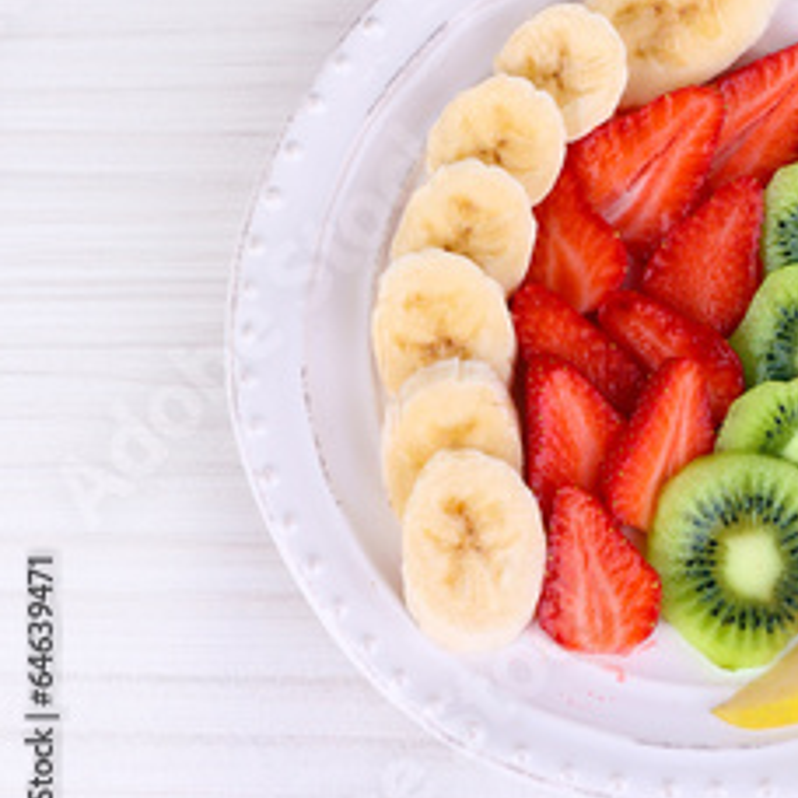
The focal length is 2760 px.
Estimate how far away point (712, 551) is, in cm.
59.4
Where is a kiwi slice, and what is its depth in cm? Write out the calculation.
Position in the image: (747, 554)
Endpoints: (729, 666), (761, 456)
Span in the image = sqrt((761 - 729)^2 + (666 - 456)^2) = 212 px
True span ≈ 4.6 cm
Depth = focal length * true span / span in the image = 2760 * 4.6 / 212 = 59.9 cm
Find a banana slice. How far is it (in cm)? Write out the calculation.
Position in the image: (470, 551)
Endpoints: (467, 453), (477, 649)
Span in the image = sqrt((477 - 467)^2 + (649 - 453)^2) = 196 px
True span ≈ 4.1 cm
Depth = focal length * true span / span in the image = 2760 * 4.1 / 196 = 57.7 cm
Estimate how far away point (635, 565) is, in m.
0.588
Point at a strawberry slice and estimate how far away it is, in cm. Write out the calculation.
Position in the image: (656, 442)
Endpoints: (617, 523), (698, 365)
Span in the image = sqrt((698 - 617)^2 + (523 - 365)^2) = 178 px
True span ≈ 3.8 cm
Depth = focal length * true span / span in the image = 2760 * 3.8 / 178 = 58.9 cm
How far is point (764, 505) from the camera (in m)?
0.592
